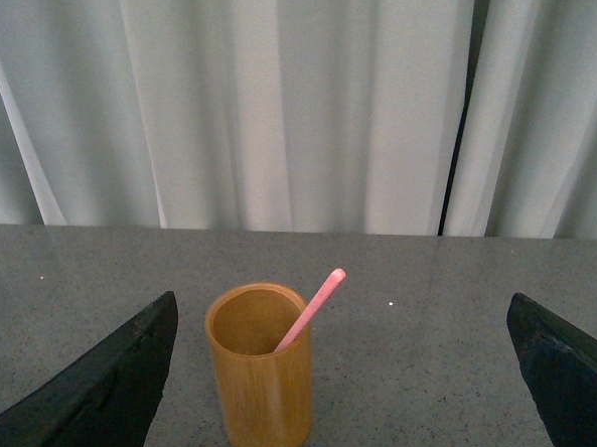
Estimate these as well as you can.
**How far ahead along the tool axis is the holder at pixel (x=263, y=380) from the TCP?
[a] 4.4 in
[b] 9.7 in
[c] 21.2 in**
a

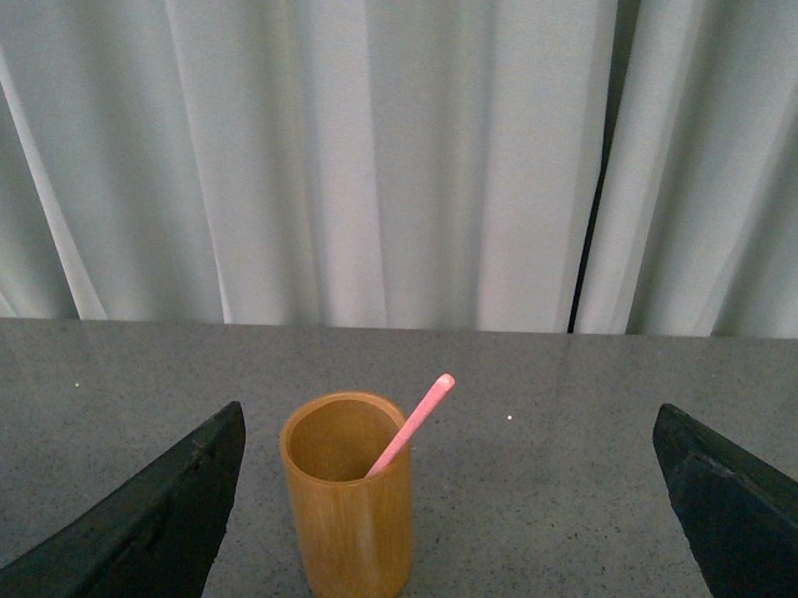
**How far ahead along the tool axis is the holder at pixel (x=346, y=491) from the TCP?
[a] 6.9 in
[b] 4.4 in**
b

